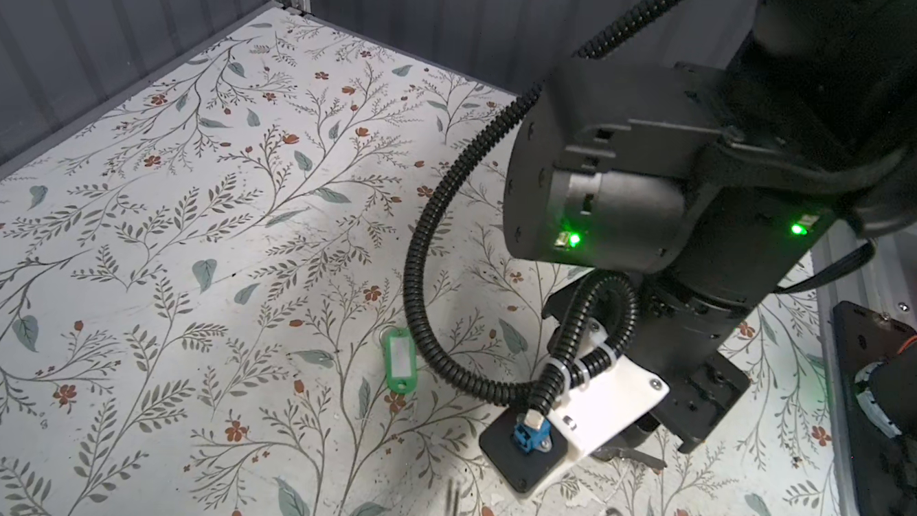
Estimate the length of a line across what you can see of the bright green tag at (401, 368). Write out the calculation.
Actual size ≈ 4.7 cm
Opposite edges: (398, 329), (404, 395)
Size in pixels = √((404 - 398)² + (395 - 329)²) = 66 px
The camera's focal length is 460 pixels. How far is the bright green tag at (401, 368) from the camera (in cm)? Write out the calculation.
Depth = focal length · actual size / size in pixels = 460 · 4.7 / 66 = 32.8 cm
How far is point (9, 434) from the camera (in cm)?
28.6
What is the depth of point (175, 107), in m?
0.48
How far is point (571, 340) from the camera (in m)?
0.20
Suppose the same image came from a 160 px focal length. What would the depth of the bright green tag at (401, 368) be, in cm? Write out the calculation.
Depth = focal length · actual size / size in pixels = 160 · 4.7 / 66 = 11.4 cm
